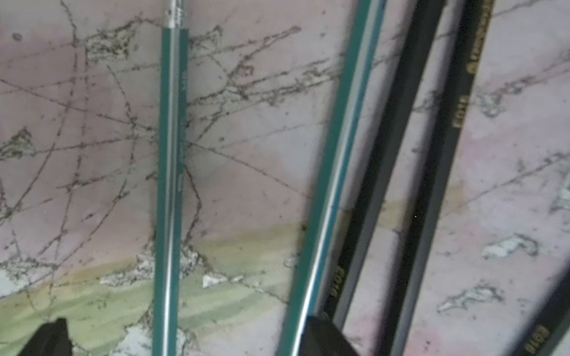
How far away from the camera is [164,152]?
12.2 centimetres

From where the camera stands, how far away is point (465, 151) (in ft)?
0.489

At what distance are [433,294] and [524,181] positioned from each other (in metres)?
0.043

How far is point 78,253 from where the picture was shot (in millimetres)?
127

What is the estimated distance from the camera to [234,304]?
14.6 cm

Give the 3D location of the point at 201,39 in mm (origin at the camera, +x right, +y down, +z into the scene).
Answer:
(-23, -36, 118)

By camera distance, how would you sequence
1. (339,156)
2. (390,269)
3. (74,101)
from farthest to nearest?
(390,269) → (339,156) → (74,101)

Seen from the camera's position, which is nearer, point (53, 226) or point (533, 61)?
point (53, 226)

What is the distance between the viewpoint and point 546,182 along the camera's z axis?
0.159 m

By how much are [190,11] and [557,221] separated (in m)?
0.130

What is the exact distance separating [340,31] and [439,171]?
0.158 ft

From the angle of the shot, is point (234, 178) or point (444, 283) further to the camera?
point (444, 283)

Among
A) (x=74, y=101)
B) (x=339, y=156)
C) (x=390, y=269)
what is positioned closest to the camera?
(x=74, y=101)

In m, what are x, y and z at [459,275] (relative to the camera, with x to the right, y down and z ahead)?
(0.052, 0.027, 0.162)

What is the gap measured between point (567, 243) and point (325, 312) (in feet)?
0.263

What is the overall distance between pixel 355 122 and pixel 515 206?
0.060 meters

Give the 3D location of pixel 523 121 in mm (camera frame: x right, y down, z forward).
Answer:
(69, -18, 150)

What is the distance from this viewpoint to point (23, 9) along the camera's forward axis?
102 millimetres

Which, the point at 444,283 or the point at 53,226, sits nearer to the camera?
the point at 53,226

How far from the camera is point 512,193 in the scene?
0.515 ft

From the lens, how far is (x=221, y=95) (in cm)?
12.4

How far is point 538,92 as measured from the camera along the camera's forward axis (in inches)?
5.83
